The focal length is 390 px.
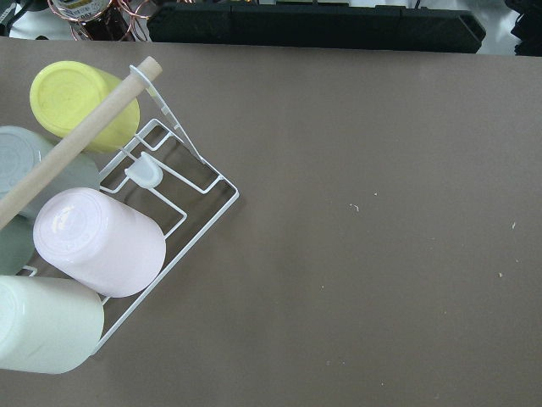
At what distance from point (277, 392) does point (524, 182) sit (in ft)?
1.113

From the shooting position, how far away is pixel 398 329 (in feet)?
1.288

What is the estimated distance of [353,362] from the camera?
38.7 centimetres

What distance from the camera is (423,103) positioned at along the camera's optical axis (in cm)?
44.7

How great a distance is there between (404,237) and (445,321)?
91mm

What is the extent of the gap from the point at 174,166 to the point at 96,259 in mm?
194

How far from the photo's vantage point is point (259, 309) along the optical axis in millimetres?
401

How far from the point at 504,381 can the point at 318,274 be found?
204mm

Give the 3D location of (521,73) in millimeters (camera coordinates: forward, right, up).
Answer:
(452, 288, 152)

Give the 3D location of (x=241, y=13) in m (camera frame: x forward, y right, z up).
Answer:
(0.430, -0.032, 0.209)

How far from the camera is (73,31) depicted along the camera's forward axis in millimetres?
526

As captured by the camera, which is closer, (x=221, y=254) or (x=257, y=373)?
(x=257, y=373)

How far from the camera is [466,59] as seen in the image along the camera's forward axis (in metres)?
0.458

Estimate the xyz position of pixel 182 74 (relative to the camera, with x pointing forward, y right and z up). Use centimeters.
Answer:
(46.6, -10.5, 15.5)

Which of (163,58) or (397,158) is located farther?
(163,58)

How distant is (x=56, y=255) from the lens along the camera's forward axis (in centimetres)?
25.7

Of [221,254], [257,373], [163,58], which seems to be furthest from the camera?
[163,58]

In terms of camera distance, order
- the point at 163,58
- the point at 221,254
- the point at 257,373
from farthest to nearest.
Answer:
the point at 163,58
the point at 221,254
the point at 257,373

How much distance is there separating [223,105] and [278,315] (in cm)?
24.1

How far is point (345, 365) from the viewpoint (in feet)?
1.267

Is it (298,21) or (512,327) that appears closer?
(512,327)

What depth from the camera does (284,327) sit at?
0.396m

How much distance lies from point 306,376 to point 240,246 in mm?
144
